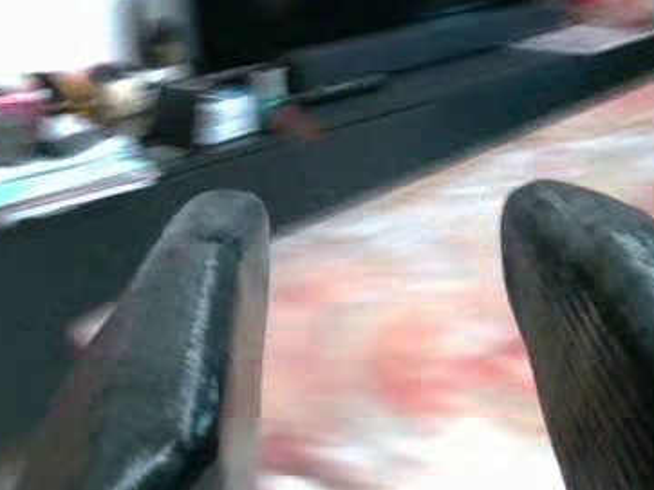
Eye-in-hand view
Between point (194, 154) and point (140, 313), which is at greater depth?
point (194, 154)
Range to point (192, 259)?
3 inches
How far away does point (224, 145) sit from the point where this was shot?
44 inches
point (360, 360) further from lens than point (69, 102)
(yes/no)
no
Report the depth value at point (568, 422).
3 inches
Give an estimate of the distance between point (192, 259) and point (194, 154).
42 inches
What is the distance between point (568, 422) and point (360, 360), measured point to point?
9 inches
